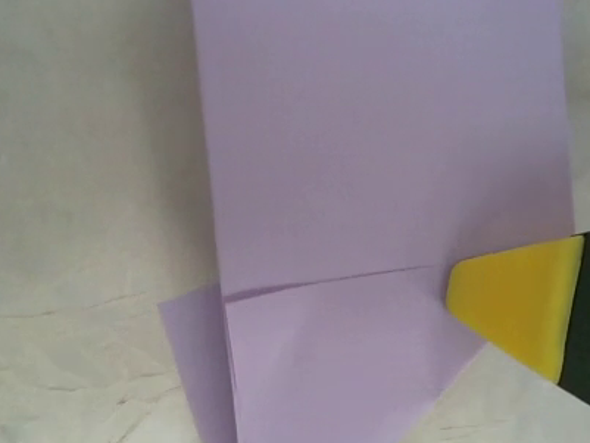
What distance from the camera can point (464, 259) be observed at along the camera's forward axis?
0.177 m

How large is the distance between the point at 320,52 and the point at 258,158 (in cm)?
3.3

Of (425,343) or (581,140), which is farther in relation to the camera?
(581,140)

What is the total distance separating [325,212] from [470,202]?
0.046 meters

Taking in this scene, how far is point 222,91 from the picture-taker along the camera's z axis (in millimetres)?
147

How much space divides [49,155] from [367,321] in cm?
10.5

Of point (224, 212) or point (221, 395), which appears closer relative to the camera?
point (224, 212)

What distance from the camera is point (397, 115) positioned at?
6.66 inches

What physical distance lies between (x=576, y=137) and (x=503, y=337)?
15.2 centimetres

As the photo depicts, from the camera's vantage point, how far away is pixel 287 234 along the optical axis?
0.160 meters

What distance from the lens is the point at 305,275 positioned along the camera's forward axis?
0.163 m

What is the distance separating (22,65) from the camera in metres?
0.166

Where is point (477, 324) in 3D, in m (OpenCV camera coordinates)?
(0.049, 0.028, 0.155)

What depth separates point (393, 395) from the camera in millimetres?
173

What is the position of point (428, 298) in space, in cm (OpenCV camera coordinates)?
(4.0, 2.3, 17.3)

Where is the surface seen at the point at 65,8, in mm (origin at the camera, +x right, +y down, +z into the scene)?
(-68, -63, 172)

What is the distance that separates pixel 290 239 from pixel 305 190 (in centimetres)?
1.4

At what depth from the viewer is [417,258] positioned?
0.172 metres

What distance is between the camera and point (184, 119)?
186mm

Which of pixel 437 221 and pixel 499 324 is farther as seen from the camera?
pixel 437 221

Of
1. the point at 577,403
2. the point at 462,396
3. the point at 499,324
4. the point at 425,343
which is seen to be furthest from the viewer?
the point at 577,403

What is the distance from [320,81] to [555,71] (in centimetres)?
8.0

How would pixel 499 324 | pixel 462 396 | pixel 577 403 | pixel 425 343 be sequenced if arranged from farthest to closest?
pixel 577 403 → pixel 462 396 → pixel 425 343 → pixel 499 324
